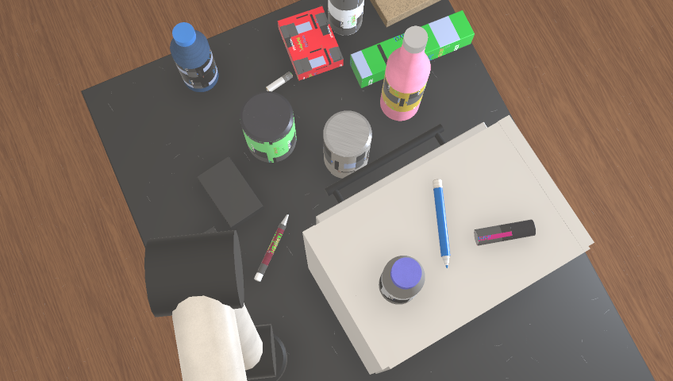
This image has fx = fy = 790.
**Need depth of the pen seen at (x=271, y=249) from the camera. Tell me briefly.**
Roughly 45.0 inches from the viewpoint.

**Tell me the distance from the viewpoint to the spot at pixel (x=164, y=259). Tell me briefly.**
Roughly 23.1 inches from the viewpoint.

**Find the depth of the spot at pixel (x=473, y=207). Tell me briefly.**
About 35.2 inches from the camera.

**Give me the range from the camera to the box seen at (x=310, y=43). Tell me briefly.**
That's 47.3 inches.

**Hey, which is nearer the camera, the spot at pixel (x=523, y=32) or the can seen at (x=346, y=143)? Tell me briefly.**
I'd say the can seen at (x=346, y=143).

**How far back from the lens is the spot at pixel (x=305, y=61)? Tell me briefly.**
It's about 47.0 inches away.

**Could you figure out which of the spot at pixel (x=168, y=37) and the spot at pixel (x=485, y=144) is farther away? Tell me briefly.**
It's the spot at pixel (x=168, y=37).

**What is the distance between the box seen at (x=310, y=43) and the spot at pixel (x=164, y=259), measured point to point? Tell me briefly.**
I get 26.7 inches.

